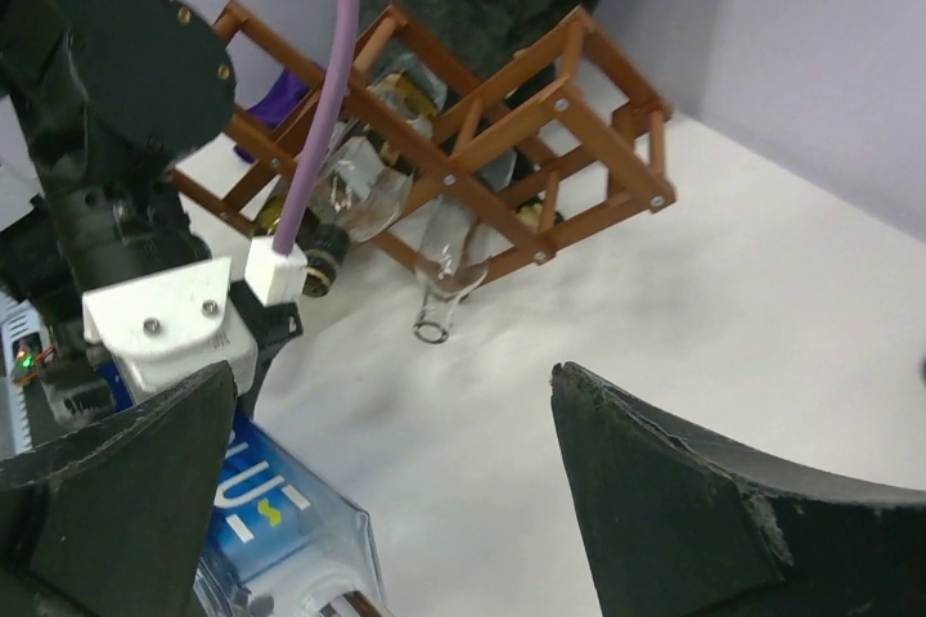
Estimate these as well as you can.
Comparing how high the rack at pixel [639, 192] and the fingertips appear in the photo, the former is higher.
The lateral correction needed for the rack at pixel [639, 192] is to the right.
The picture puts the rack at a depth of 40.2 cm.
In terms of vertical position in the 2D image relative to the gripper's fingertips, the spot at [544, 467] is further down.
